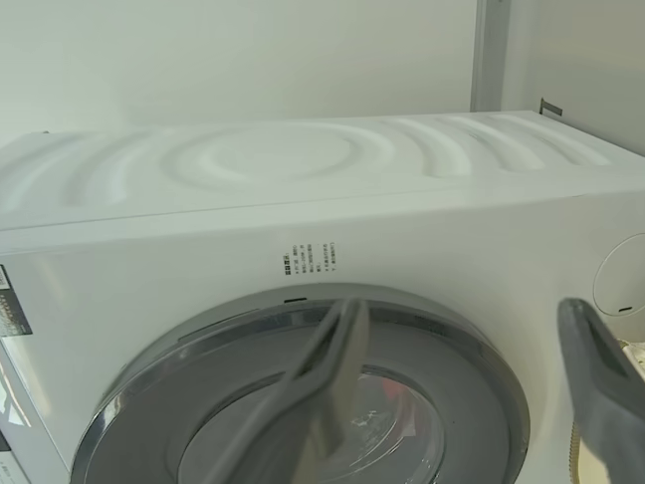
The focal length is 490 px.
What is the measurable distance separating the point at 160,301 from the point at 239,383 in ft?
0.328

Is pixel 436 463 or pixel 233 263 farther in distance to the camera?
pixel 436 463

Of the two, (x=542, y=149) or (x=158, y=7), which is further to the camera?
(x=158, y=7)

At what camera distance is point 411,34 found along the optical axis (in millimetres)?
914

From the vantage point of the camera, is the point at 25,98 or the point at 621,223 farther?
the point at 25,98

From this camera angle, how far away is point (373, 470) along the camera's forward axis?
0.634m

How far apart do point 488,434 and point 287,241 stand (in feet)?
1.012

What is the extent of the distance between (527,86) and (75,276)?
0.775 metres

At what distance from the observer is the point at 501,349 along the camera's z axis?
49.8 centimetres

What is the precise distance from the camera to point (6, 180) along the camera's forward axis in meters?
0.624

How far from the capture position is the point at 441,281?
46.5cm

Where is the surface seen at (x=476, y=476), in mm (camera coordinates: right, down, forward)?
(181, 285, 546)

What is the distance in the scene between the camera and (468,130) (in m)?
0.689

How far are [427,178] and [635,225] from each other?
22.3 cm

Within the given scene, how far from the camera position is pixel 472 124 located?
737 millimetres

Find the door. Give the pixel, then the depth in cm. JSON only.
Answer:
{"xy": [125, 467], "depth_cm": 47.6}

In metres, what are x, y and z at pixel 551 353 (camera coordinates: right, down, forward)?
(0.255, 0.122, 0.505)

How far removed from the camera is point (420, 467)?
23.51 inches
